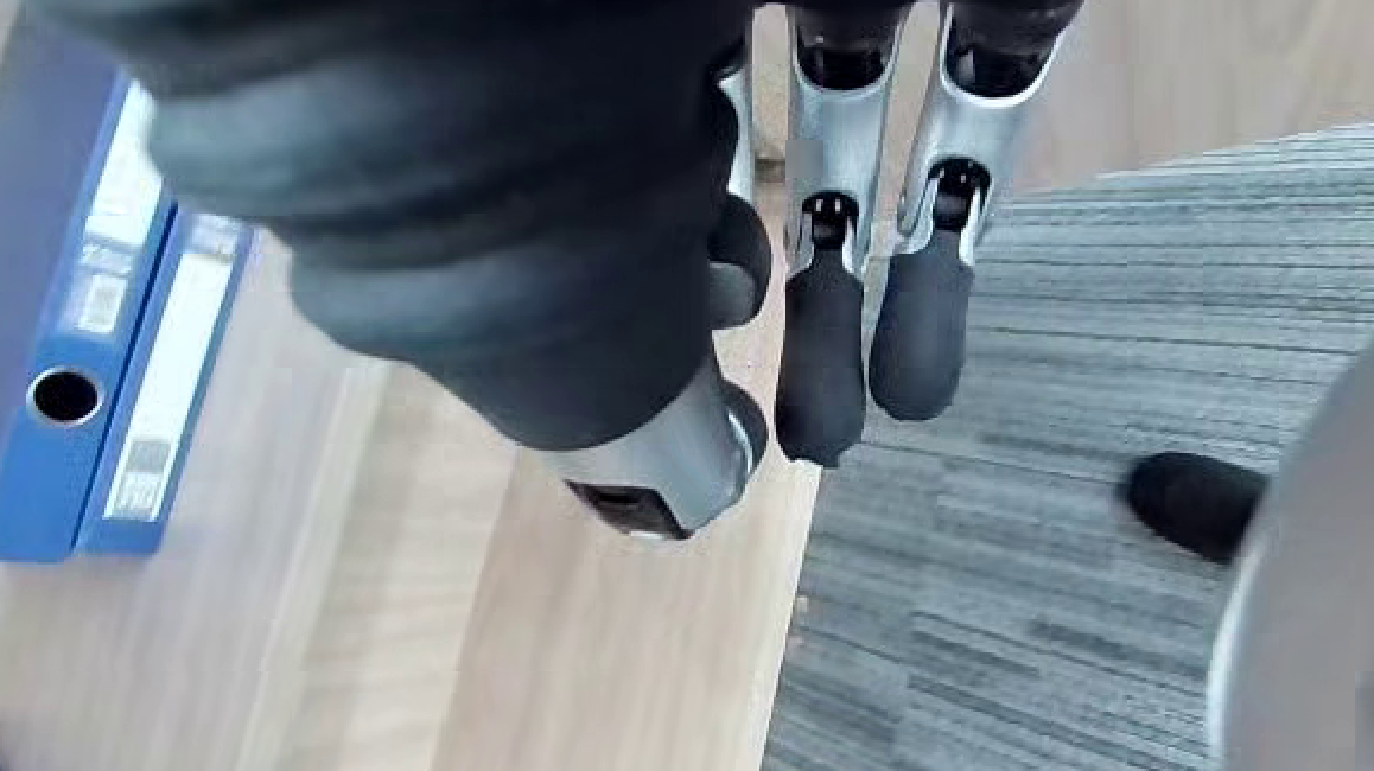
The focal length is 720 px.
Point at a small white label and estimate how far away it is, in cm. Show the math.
Location: (169, 383)
Edges: (130, 518), (208, 254)
Size in the image = sqrt((208 - 130)^2 + (518 - 254)^2) = 275 px
Actual size: about 14.1 cm
Distance = focal length * actual size / size in the image = 720 * 14.1 / 275 = 36.9 cm
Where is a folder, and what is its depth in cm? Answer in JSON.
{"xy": [202, 264], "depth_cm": 38.0}
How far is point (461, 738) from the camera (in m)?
0.779
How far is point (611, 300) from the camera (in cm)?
7.8
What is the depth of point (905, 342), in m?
0.134
